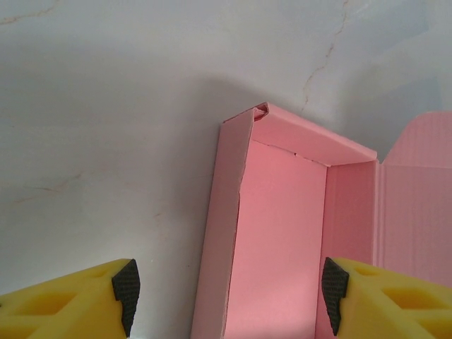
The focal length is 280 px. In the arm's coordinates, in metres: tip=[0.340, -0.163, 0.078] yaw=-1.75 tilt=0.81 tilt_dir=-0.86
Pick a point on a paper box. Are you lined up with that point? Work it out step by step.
Paper box: pixel (304, 195)
Where the gripper would land, going straight down: (165, 251)
Gap right in the picture ~ 0.103 m
Gap up in the picture ~ 0.031 m
Picture right, in the arm's axes = (cos(yaw), sin(yaw)) = (cos(-1.75), sin(-1.75)) = (-0.178, -0.984)
Picture up, in the arm's axes = (-sin(yaw), cos(yaw)) = (0.984, -0.178)
Move = gap right * picture right + gap up * picture up = 0.103 * (-0.178, -0.984) + 0.031 * (0.984, -0.178) = (0.012, -0.107) m
Target = tip + move = (0.340, -0.163) + (0.012, -0.107) = (0.352, -0.270) m
Distance to move = sqrt(0.012**2 + (-0.107)**2) = 0.108 m
Lined up (within 0.02 m)? 0.108 >= 0.02, so no
